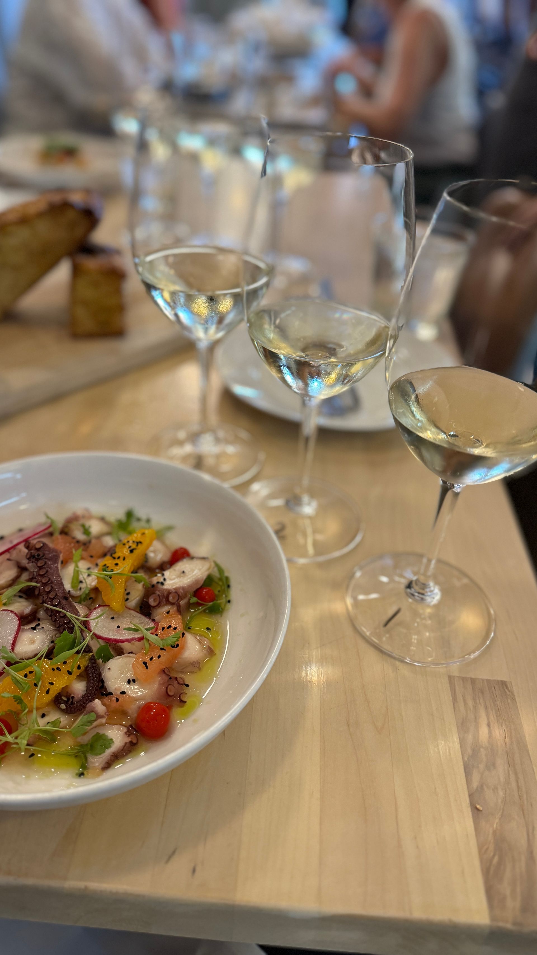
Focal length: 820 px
Prompt: Out of the wine glass near (x=323, y=305) and the blurred plate in background near (x=289, y=403), which one is the farther away?
Response: blurred plate in background

Prompt: Which is more close to camera, the toasted bread slice near (x=96, y=291) or the radish with red edge near (x=117, y=625)?
Response: radish with red edge

Prompt: How far away from the viewer does the spot at (x=94, y=643) sit (mm)?
Response: 331

Prompt: Give me the range from the camera to the spot at (x=217, y=786). (Unit: mm)
Response: 318

Prompt: Estimate the distance between the camera and the orange segment near (x=125, y=564). (Unit: mm)
Response: 358

Prompt: Camera-to-wine glass rim near (x=345, y=137) range (mm)?
Response: 379

